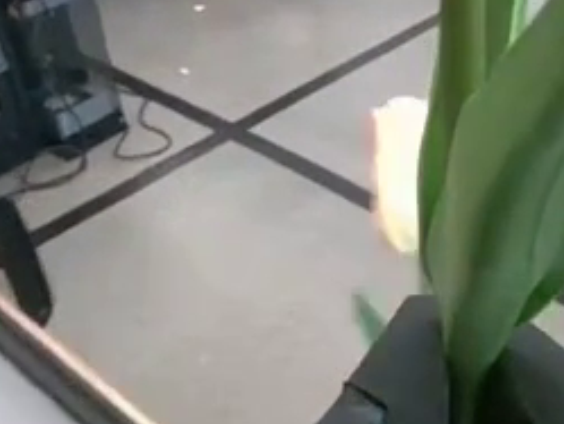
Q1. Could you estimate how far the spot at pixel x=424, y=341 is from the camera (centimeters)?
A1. approx. 8.6 centimeters

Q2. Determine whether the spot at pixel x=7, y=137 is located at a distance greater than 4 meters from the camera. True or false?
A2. false

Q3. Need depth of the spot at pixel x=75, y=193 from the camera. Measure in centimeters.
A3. approx. 219.6 centimeters

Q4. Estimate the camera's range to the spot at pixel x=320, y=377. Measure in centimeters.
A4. approx. 158.3 centimeters

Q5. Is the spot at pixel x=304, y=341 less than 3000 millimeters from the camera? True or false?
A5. true

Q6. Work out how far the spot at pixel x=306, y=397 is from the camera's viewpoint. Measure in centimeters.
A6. approx. 154.4 centimeters

